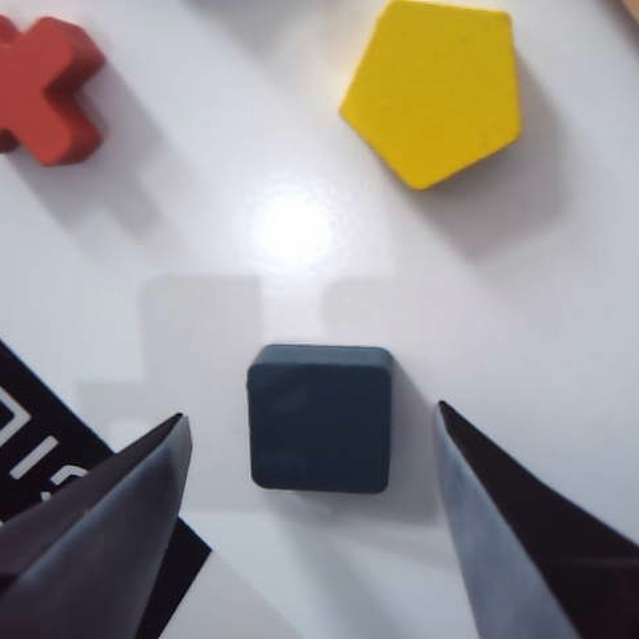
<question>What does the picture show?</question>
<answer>A dark square block sits between two gripper fingers on a white surface, with a yellow pentagon and a red cross-shaped piece nearby.</answer>
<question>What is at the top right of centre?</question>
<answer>It is a yellow pentagon-shaped block.</answer>
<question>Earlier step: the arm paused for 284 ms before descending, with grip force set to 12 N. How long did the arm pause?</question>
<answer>284 ms</answer>
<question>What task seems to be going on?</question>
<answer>Picking up a small block</answer>
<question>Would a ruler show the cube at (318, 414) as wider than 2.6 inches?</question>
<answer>Nope</answer>
